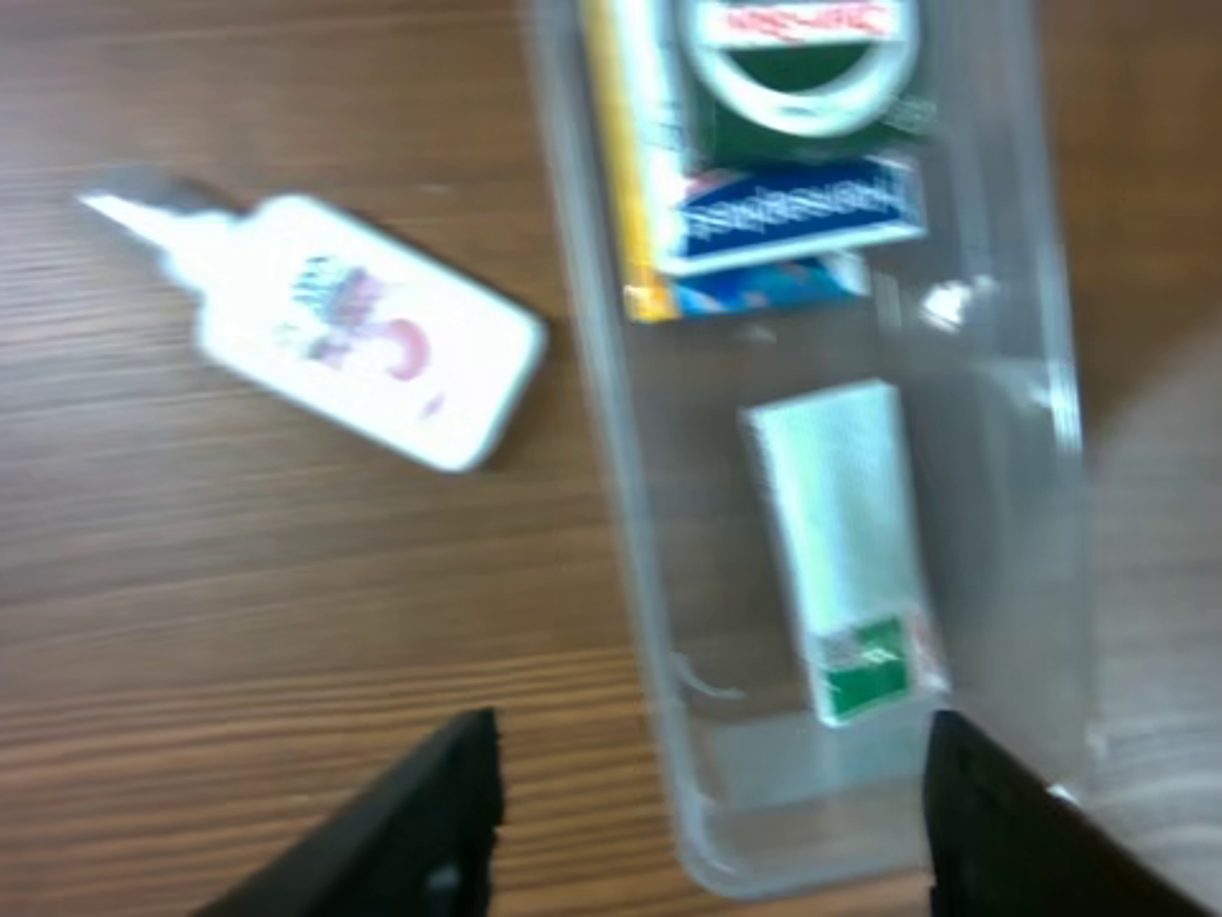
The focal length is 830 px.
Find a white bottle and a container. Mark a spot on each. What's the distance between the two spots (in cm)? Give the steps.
White bottle: pixel (344, 319), depth: about 28.0 cm
Container: pixel (793, 788), depth: about 33.6 cm
Difference in the image plane: about 24.0 cm
Depth difference = 33.6 - 28.0 = 5.6 cm
Distance = sqrt(difference in the image plane^2 + depth difference^2) = sqrt(24.0^2 + 5.6^2) = 24.6 cm
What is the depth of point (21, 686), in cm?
28.5
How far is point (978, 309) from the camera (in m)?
0.333
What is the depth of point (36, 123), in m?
0.272
